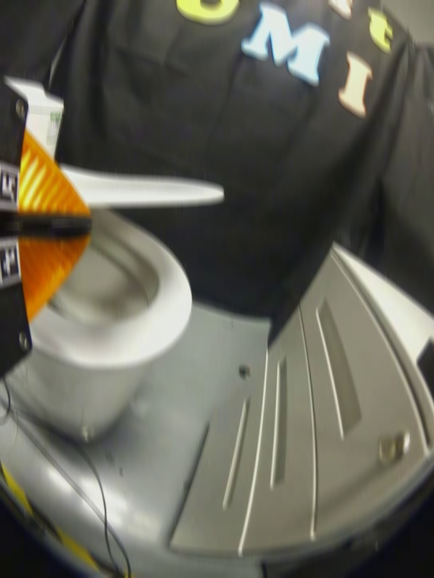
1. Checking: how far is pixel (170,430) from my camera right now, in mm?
664 mm or so.
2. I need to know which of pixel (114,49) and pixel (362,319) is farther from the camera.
Pixel (114,49) sits farther back.
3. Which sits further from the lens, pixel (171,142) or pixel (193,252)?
I think pixel (193,252).
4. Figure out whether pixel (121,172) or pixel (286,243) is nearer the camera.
Pixel (121,172) is nearer.
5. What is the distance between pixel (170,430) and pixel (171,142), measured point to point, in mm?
The distance is about 1001 mm.
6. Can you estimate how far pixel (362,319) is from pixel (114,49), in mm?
~1254 mm
